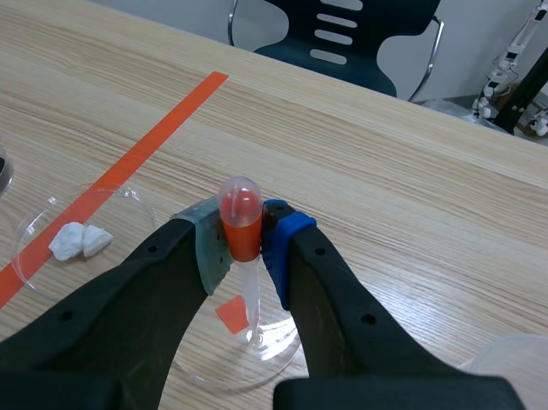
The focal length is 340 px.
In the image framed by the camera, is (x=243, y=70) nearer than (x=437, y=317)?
No

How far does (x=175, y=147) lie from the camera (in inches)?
12.10

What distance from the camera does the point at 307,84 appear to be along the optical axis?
1.274 ft

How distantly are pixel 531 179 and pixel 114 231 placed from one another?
0.383 meters

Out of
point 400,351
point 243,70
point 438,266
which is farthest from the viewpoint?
point 243,70

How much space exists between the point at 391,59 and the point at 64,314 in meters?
1.419

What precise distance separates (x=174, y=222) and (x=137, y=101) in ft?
0.944

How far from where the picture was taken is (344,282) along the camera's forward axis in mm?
75

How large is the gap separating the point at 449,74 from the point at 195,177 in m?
1.539

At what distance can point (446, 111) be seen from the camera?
1.408 m

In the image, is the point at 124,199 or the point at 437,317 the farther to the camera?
the point at 124,199

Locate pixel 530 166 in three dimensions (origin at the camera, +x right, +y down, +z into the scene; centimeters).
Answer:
(26.3, -4.0, 34.2)

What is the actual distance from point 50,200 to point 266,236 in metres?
0.227

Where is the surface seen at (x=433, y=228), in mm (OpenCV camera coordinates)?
(133, 20, 281)

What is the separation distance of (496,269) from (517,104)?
1570 mm

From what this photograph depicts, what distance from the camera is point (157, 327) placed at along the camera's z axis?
8.1 centimetres

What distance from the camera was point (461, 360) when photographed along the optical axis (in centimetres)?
21.8

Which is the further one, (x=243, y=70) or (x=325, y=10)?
(x=325, y=10)

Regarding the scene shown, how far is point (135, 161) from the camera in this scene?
11.53 inches

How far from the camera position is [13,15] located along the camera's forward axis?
16.36 inches

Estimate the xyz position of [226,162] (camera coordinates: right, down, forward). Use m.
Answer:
(-0.042, -0.038, 0.303)

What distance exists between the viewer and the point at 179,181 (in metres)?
0.284

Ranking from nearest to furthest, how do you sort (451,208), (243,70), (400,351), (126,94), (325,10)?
(400,351)
(451,208)
(126,94)
(243,70)
(325,10)
